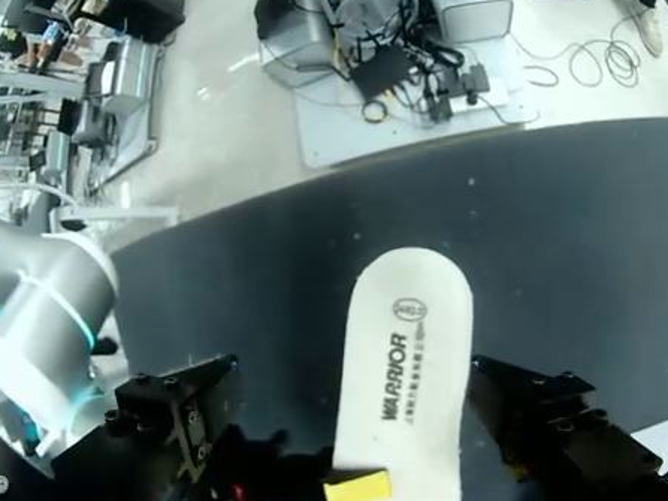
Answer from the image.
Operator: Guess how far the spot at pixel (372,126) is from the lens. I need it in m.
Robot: Close to 0.952 meters.
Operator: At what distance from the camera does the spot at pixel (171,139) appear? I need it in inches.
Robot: Estimated at 57.9 inches.
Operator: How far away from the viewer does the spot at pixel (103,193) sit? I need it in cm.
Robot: About 181.9 centimeters from the camera.
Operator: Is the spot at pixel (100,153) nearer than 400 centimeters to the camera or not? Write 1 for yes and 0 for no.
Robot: 1
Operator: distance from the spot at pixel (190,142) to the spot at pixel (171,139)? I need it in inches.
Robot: Straight line: 7.3 inches.
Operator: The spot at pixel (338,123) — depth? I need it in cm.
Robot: Depth: 99.7 centimeters.
